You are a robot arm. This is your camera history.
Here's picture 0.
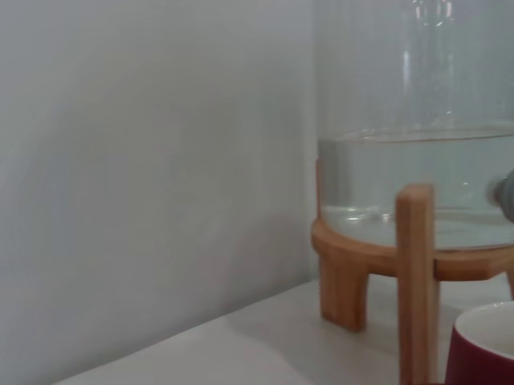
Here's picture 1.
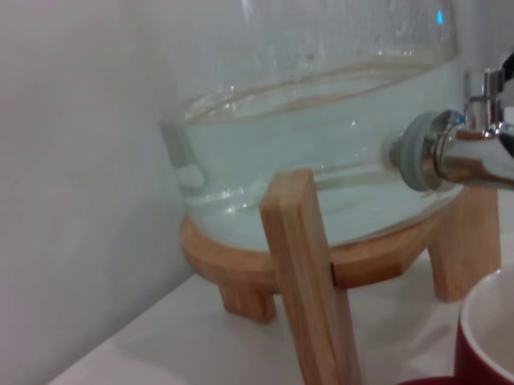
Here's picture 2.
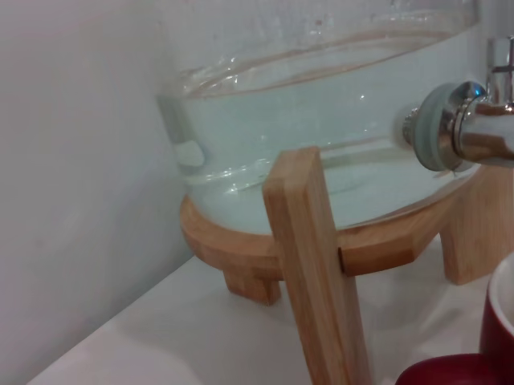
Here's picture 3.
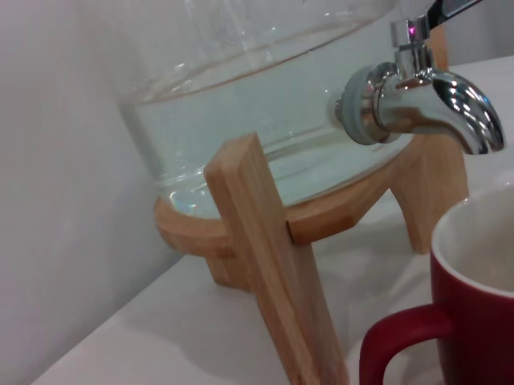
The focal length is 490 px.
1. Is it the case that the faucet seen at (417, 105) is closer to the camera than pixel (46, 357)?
Yep.
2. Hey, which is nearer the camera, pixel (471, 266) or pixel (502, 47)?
The closer one is pixel (471, 266).
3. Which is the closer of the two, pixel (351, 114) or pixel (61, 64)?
Pixel (351, 114), by the look of it.
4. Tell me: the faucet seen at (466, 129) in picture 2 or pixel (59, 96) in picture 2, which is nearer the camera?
Pretty sure it's the faucet seen at (466, 129) in picture 2.
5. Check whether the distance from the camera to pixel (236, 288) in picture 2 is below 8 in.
Nope.
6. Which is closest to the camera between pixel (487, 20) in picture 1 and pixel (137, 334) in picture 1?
Pixel (137, 334) in picture 1 is closer.
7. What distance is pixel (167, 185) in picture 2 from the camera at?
Its depth is about 15.8 in.
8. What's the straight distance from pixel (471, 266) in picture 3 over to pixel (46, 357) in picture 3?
Best guess: 11.9 in.
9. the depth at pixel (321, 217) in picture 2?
6.7 in.
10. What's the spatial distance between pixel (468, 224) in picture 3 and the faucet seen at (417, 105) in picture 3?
That's roughly 2.2 in.
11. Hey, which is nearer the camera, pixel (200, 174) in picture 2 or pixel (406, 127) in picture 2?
I'd say pixel (406, 127) in picture 2.
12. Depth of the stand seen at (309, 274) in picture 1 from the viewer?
That's 7.0 in.
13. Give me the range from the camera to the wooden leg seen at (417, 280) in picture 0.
The camera is 9.9 in from the wooden leg seen at (417, 280) in picture 0.
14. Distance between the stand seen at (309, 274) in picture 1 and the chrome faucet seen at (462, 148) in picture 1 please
Best guess: 3.0 in.
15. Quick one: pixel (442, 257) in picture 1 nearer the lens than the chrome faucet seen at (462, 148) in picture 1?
Nope.
